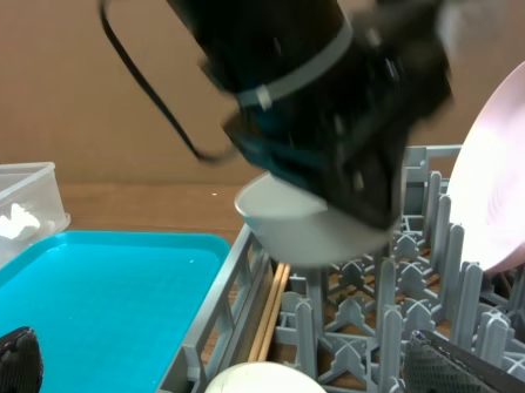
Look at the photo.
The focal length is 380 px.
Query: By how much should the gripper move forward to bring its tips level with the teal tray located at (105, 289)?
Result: 294 millimeters
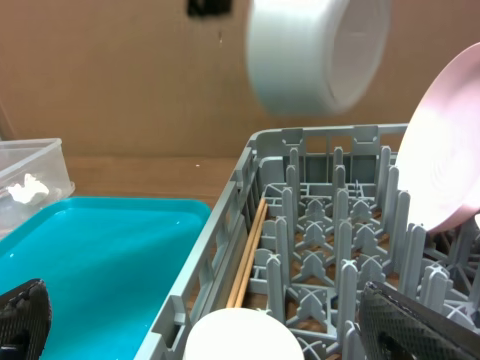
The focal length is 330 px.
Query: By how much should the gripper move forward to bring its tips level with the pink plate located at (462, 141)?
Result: 223 millimeters
